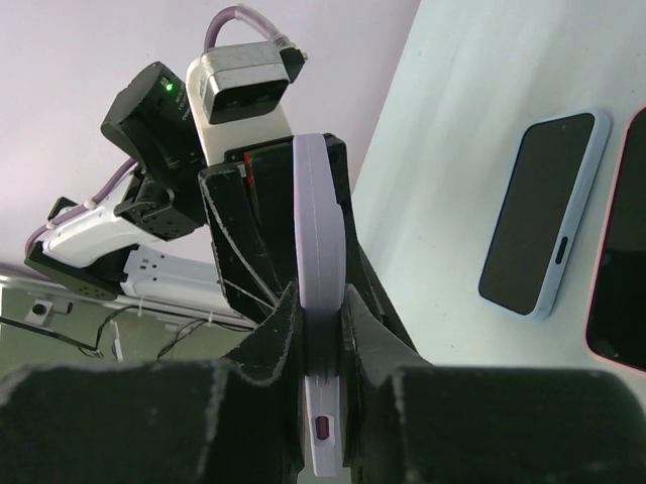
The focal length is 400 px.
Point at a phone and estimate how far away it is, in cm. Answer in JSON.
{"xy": [559, 155], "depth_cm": 27.7}
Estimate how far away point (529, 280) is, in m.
0.28
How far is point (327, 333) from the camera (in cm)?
11.6
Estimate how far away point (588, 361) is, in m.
0.23
